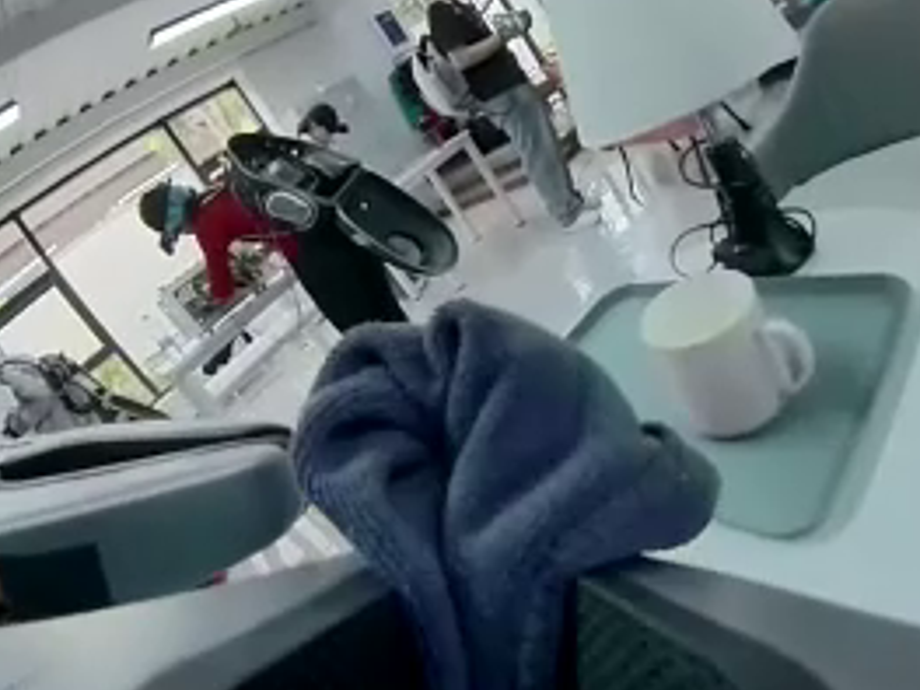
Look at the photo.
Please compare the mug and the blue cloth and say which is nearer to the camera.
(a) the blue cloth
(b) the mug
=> (a)
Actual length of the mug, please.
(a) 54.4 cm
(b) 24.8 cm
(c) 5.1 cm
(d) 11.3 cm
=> (d)
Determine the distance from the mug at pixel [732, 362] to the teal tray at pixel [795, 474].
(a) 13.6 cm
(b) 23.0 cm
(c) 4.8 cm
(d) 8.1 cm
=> (d)
